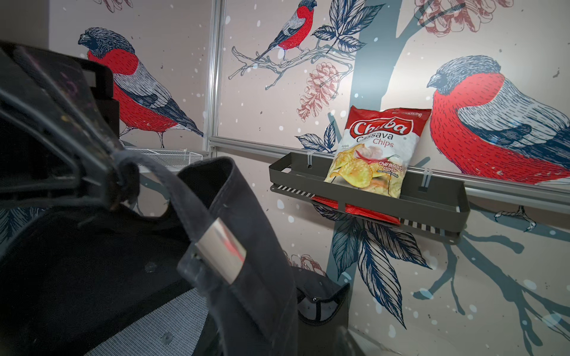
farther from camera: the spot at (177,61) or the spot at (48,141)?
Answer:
My answer is the spot at (177,61).
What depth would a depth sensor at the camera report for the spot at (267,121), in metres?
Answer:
0.710 meters or so.
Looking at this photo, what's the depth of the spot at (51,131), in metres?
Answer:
0.072 meters, roughly.
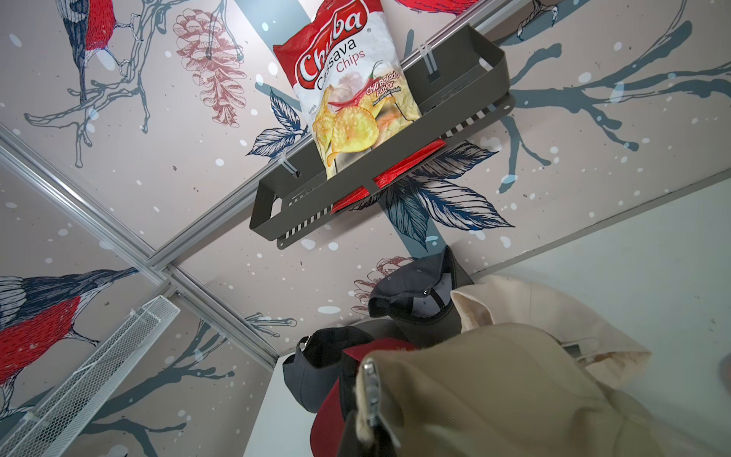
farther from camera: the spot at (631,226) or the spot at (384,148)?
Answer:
My answer is the spot at (631,226).
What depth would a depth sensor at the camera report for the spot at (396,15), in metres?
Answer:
0.398 meters or so.
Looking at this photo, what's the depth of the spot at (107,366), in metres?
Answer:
0.478 meters, roughly.
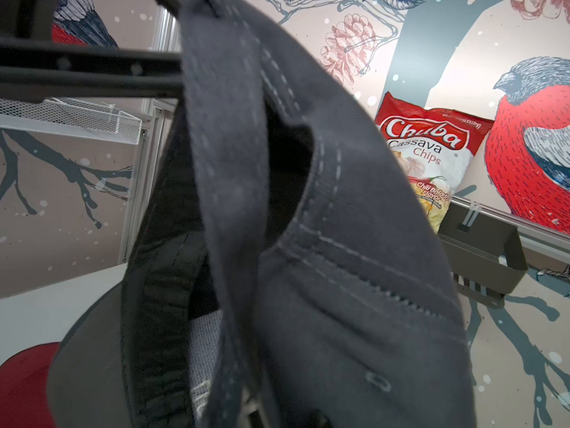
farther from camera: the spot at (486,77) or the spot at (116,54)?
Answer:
My answer is the spot at (486,77).
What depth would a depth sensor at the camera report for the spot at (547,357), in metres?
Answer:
0.456 meters or so.
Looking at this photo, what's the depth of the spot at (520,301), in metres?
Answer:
0.465 meters, roughly.
